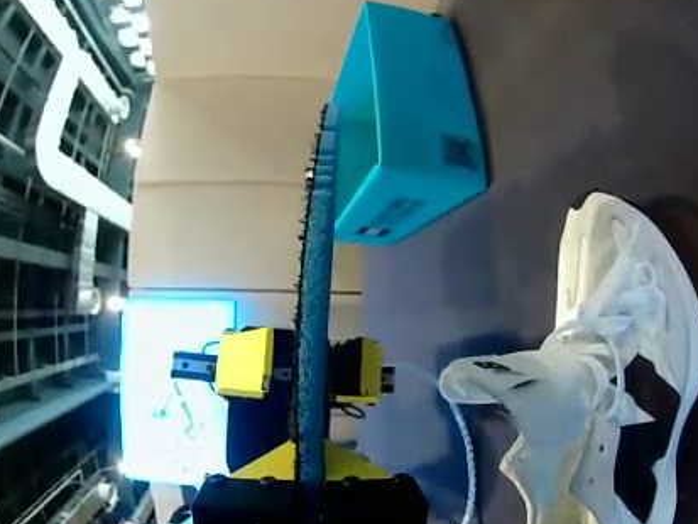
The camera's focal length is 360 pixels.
[INFO] measured distance the surface at (523, 44) to the surface at (365, 95): 0.4 m
[INFO] distance camera to the surface at (523, 44): 0.3 m
[INFO] the surface at (291, 53) distance to camera: 2.0 m
[INFO] the surface at (137, 347) distance from lens: 1.6 m
[INFO] range to the surface at (185, 218): 1.9 m
[INFO] the surface at (512, 137) range from camera: 0.4 m
[INFO] the surface at (17, 305) compared to the surface at (365, 95), nearer: the surface at (365, 95)
[INFO] distance from the surface at (185, 218) to the surface at (512, 137): 1.9 m
